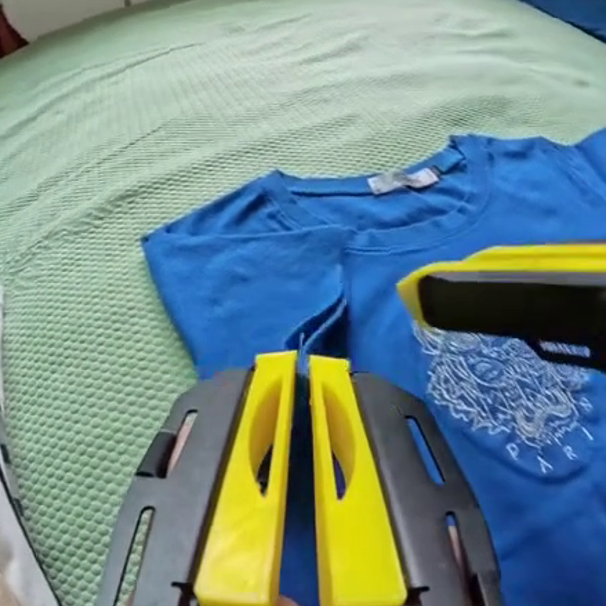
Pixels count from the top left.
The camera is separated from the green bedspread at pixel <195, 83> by 58.0cm.
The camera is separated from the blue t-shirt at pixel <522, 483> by 22.2cm.
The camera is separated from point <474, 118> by 48.3cm.
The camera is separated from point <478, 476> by 22.7cm.
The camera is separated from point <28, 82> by 79.8cm.
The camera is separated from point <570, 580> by 17.6cm.
